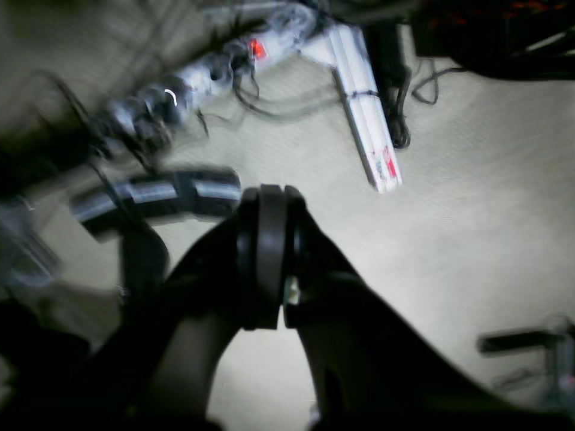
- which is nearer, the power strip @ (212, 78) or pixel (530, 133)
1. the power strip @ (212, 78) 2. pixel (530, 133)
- 1.
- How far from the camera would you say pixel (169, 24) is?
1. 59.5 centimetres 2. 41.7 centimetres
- 1.
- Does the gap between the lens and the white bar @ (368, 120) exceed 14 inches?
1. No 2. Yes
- 2.
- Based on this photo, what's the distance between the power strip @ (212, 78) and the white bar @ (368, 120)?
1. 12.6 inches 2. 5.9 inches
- 1.
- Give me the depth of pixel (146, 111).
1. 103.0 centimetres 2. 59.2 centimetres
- 2.
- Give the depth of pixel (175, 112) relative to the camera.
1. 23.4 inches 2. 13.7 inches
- 1.
